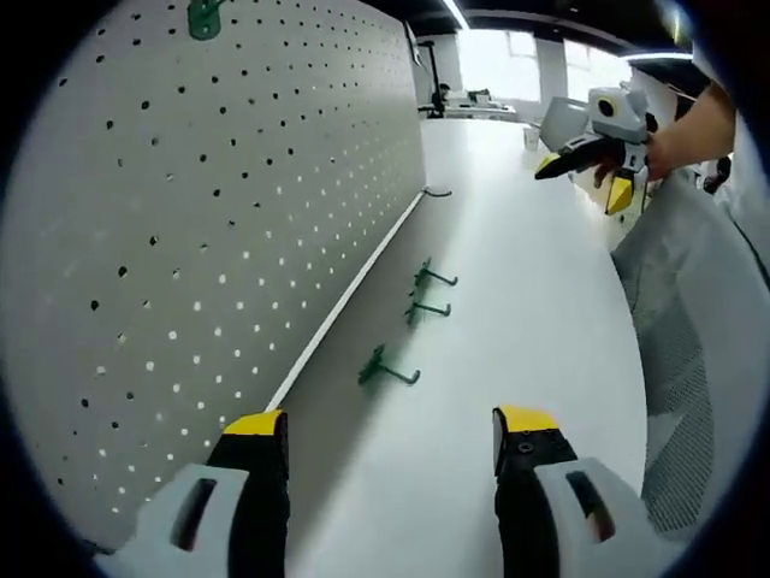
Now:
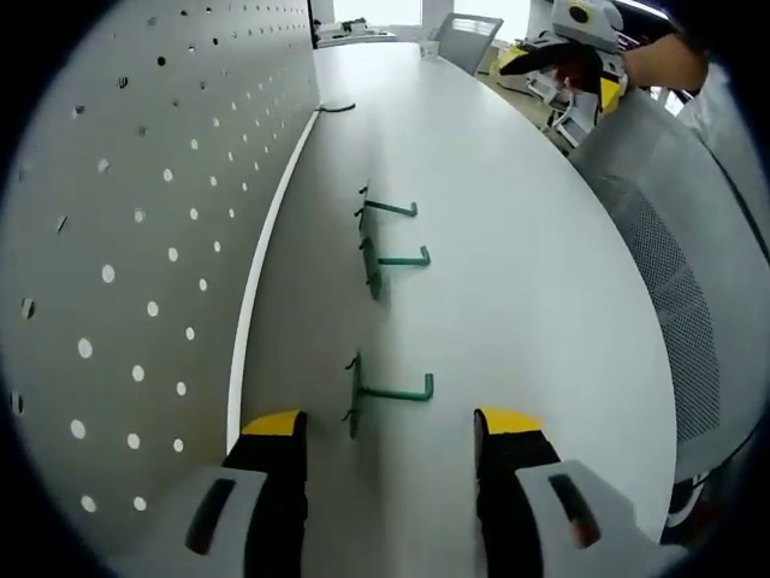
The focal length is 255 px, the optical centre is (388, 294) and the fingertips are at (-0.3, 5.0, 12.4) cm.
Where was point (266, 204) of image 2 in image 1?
[352, 273]
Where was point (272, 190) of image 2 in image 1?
[360, 263]
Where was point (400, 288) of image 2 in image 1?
[425, 325]
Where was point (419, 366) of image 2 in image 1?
[415, 365]
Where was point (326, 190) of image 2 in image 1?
[404, 261]
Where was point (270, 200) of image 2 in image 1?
[357, 270]
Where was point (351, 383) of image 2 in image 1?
[372, 357]
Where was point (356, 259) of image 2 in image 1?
[406, 302]
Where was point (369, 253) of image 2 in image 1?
[412, 299]
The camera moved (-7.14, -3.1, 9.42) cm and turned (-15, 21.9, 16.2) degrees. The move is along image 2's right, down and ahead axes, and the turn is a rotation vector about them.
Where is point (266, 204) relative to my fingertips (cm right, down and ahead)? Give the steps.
Match in image 1: (352, 273)
Lens distortion: too large to triangulate
Depth ≈ 17.6 cm
Right of the camera ≈ -9.6 cm
Down from the camera ≈ -7.1 cm
From the fingertips = (right, down, depth) - fingertips = (-9.6, -7.1, 17.6) - (-0.3, 5.0, 12.4) = (-9.3, -12.1, 5.2) cm
Between the fingers? no
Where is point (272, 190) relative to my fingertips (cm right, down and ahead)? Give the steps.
Match in image 1: (360, 263)
Lens distortion: too large to triangulate
Depth ≈ 18.6 cm
Right of the camera ≈ -9.7 cm
Down from the camera ≈ -8.7 cm
From the fingertips = (right, down, depth) - fingertips = (-9.7, -8.7, 18.6) - (-0.3, 5.0, 12.4) = (-9.4, -13.7, 6.2) cm
Between the fingers? no
